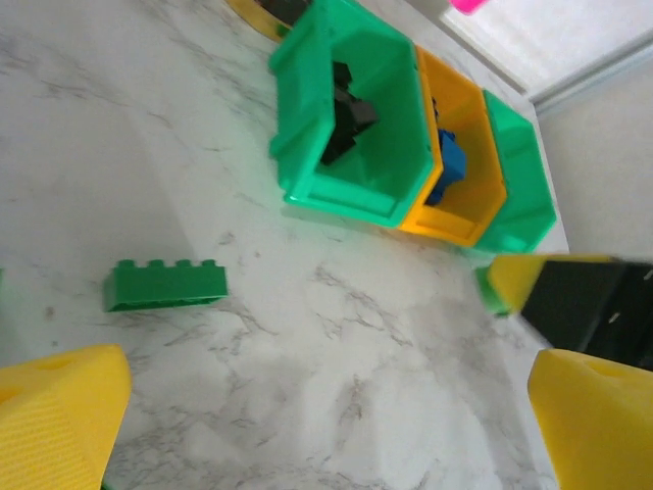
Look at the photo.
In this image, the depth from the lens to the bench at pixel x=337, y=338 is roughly 12.8 in.
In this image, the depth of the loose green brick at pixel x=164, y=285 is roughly 8.8 in.
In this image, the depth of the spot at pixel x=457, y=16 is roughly 25.3 in.
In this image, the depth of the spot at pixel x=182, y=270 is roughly 9.1 in.
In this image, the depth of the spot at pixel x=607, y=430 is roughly 2.9 in.
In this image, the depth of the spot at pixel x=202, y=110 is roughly 12.1 in.
